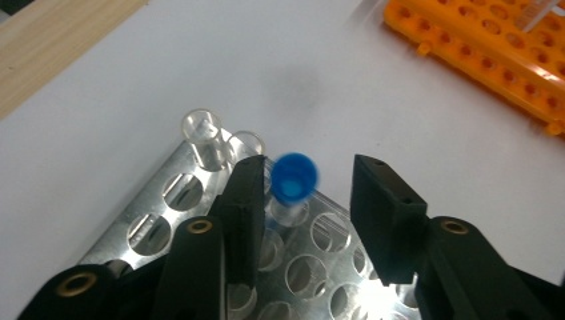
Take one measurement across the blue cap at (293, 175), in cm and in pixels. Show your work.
True size ~ 1.7 cm
Edge pixels: (293, 154), (293, 203)
Size in the image = 203 - 154 = 49 px
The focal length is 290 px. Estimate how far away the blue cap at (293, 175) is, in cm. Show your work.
Distance = focal length * true size / size in the image = 290 * 1.7 / 49 = 10.1 cm
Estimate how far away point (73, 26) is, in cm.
27.1
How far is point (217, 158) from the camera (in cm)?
13.1
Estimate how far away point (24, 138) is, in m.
0.21
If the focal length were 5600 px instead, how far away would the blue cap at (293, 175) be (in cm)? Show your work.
Distance = focal length * true size / size in the image = 5600 * 1.7 / 49 = 194.3 cm
